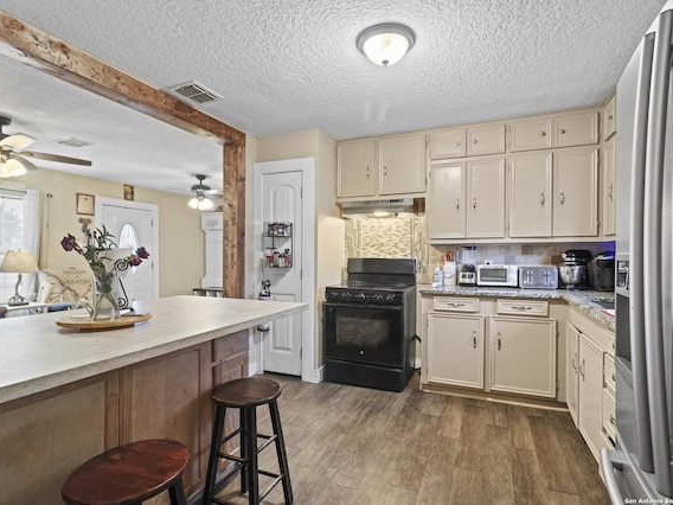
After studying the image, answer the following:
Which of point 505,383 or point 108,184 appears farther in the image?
point 108,184

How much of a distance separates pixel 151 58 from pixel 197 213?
4.92 metres

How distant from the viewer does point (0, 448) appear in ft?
3.52

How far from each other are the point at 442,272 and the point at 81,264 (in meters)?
5.10

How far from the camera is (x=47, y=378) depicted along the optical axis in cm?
90

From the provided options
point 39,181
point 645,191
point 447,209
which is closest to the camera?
point 645,191

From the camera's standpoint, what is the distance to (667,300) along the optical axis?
61 cm

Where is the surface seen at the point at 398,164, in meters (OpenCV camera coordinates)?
(0.62, -0.88, 3.54)

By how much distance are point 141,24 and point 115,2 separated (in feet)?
0.55

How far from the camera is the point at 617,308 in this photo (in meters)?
0.93

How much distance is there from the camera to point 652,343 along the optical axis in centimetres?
61

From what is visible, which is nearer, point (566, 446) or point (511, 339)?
point (566, 446)

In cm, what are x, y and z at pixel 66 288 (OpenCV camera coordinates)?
(-346, 47, 474)

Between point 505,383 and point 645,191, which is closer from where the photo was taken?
point 645,191

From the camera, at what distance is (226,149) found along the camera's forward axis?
3610mm

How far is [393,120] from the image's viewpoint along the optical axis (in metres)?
3.20

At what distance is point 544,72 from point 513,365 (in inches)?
85.1

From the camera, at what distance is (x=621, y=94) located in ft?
3.00

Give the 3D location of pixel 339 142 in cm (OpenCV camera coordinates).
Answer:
(4, -116, 381)

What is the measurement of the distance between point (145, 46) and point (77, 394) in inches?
75.2

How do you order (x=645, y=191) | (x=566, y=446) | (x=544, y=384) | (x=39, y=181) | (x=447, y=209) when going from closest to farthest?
(x=645, y=191) < (x=566, y=446) < (x=544, y=384) < (x=447, y=209) < (x=39, y=181)

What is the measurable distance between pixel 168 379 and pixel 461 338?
7.52ft

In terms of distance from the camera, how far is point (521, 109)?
292cm
